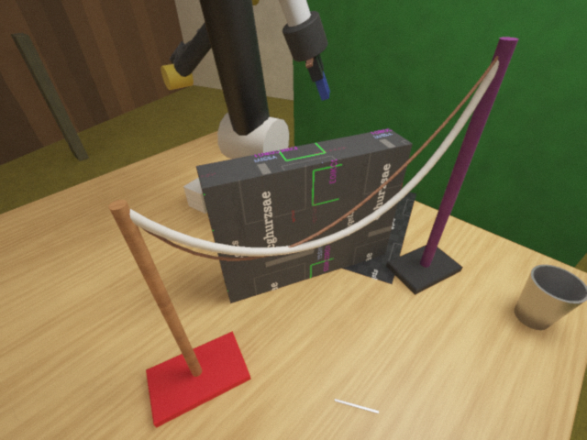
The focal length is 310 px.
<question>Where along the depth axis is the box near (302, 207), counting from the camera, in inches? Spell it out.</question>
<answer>seventeen inches</answer>
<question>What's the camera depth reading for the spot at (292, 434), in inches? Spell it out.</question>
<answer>fourteen inches</answer>
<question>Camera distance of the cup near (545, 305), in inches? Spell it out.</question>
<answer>sixteen inches</answer>
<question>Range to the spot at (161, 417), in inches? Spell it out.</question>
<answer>fourteen inches</answer>
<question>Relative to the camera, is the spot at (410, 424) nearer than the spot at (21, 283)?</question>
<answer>yes</answer>
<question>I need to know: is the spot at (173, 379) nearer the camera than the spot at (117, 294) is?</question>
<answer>yes</answer>
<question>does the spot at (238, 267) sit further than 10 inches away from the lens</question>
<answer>yes</answer>
